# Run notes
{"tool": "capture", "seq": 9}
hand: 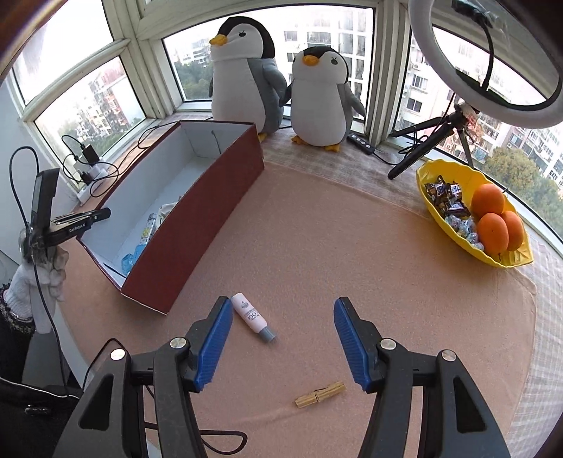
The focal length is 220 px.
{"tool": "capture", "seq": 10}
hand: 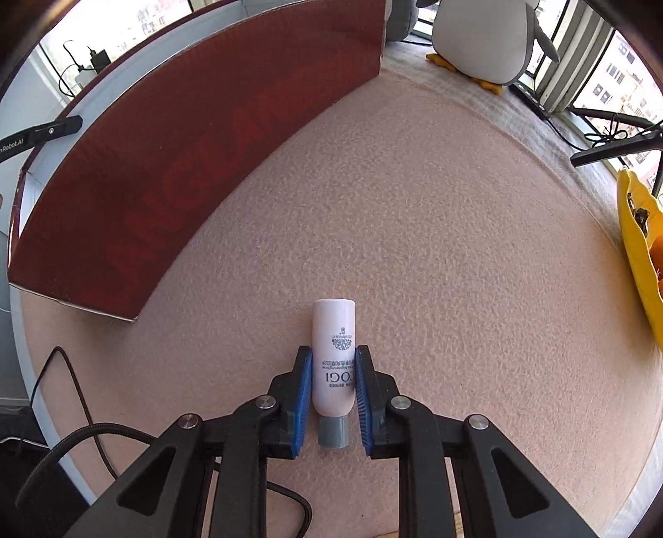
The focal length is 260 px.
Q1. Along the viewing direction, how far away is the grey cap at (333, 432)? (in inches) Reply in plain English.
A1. Depth: 4 inches.

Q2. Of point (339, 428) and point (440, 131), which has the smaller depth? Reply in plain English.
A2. It looks like point (339, 428) is nearer.

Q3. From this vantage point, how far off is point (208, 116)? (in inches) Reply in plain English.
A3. I'd estimate 4 inches.

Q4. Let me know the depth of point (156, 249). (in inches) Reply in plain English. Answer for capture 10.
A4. Its depth is about 5 inches.

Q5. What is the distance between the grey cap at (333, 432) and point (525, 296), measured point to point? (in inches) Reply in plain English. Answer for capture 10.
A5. Roughly 6 inches.

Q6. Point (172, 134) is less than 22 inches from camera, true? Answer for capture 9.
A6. yes

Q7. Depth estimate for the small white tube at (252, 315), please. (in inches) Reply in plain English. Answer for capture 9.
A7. Around 10 inches.

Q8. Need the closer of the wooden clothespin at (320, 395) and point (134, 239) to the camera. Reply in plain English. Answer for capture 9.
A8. Going with the wooden clothespin at (320, 395).

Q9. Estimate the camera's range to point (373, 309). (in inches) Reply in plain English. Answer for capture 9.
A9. Point (373, 309) sits about 10 inches away.

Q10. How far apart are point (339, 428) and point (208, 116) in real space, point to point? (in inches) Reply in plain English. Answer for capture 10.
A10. That's roughly 7 inches.

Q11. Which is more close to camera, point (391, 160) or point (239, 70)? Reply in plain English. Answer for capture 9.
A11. Point (239, 70), I think.

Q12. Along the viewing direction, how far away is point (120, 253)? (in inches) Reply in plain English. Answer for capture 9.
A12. I'd estimate 13 inches.

